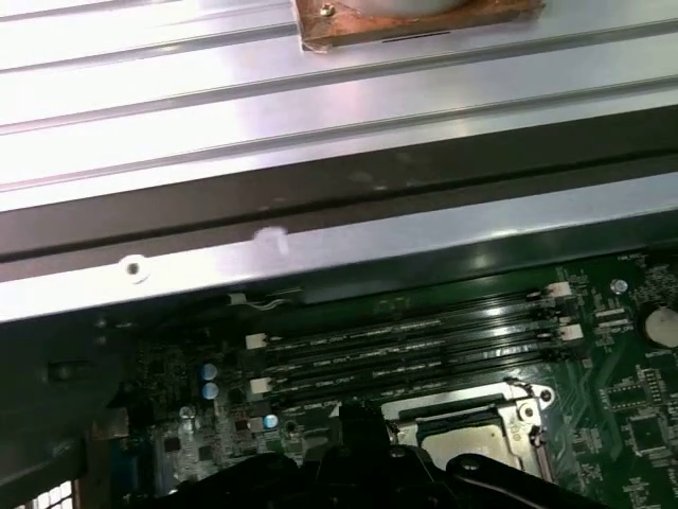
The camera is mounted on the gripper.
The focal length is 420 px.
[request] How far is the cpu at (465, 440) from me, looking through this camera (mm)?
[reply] Somewhere near 196 millimetres.
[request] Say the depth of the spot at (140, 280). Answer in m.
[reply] The depth is 0.070 metres.
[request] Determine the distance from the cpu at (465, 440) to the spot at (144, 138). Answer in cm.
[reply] Best guess: 24.7 centimetres.
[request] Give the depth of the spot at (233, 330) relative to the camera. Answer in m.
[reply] About 0.214 metres.
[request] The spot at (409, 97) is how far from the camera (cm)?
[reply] I'd say 26.2 centimetres.
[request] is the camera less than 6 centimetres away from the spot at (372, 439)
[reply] No.
